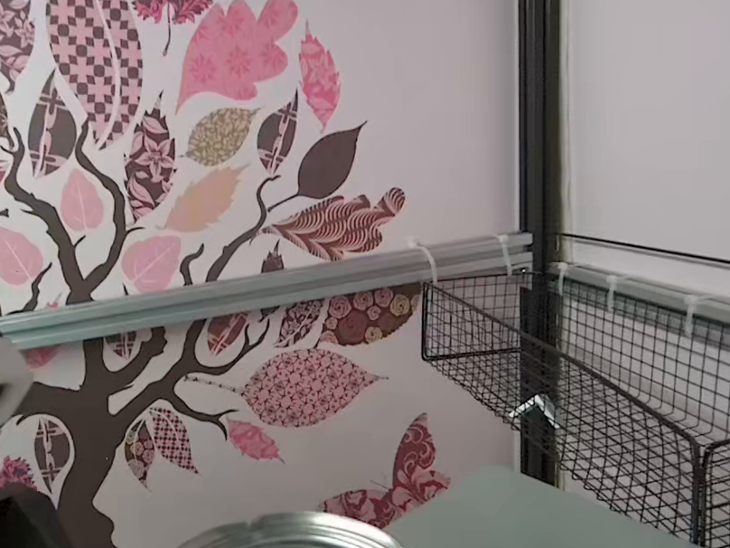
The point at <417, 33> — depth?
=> 66.8cm
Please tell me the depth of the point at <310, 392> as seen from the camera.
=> 69.4cm
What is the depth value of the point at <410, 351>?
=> 72.7cm
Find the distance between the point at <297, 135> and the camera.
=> 64.1cm
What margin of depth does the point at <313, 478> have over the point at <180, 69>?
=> 12.2cm
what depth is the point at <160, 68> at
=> 58.5cm
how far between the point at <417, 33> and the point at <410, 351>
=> 32.5cm
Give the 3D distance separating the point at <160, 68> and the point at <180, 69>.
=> 1.9cm
